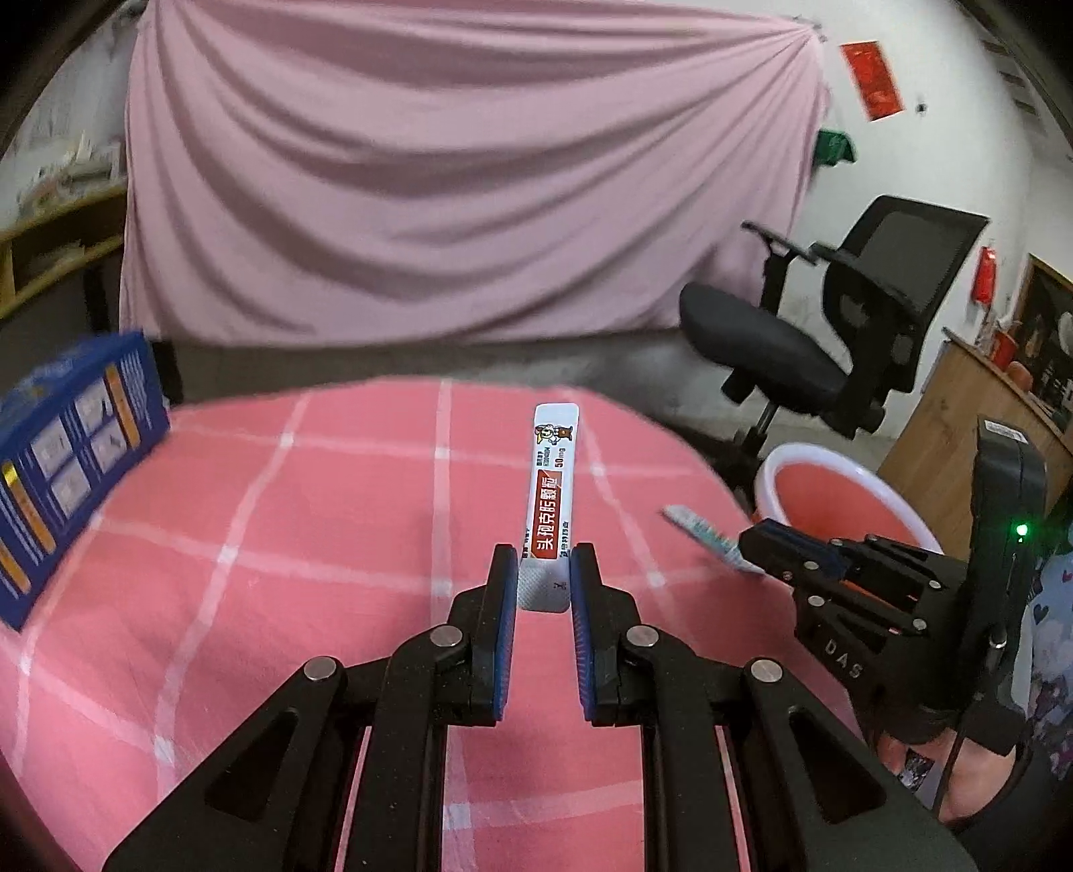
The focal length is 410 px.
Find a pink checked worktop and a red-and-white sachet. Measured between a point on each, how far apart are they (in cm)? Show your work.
Pink checked worktop: pixel (269, 571), depth: about 14.9 cm
Red-and-white sachet: pixel (552, 490), depth: about 13.2 cm
Offset across the image: about 13.0 cm
Depth offset = 14.9 - 13.2 = 1.7 cm
Total distance = sqrt(offset across the image^2 + depth offset^2) = sqrt(13.0^2 + 1.7^2) = 13.1 cm
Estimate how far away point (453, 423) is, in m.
0.27
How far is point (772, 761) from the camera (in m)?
0.04
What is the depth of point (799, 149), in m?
0.75
